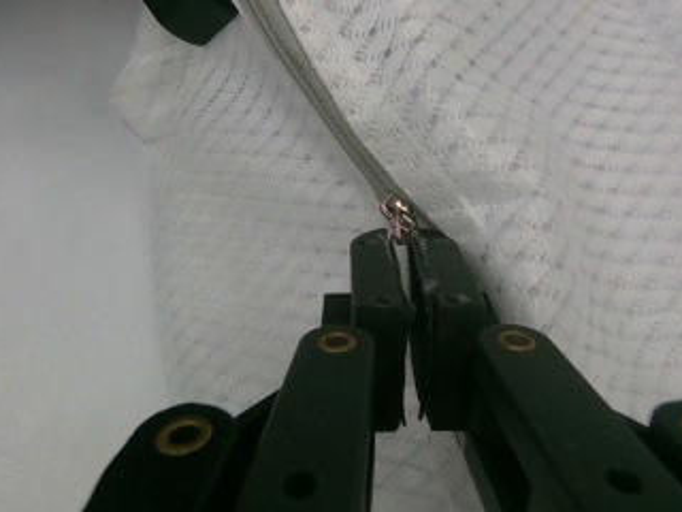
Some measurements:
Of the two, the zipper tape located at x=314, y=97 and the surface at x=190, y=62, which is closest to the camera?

zipper tape located at x=314, y=97

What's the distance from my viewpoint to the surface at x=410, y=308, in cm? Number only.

8.9

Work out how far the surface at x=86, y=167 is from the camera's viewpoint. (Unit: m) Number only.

0.174

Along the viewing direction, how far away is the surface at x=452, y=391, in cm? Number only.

7.8

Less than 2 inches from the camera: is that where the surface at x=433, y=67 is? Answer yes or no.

No

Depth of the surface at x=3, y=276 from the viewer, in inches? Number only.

6.6

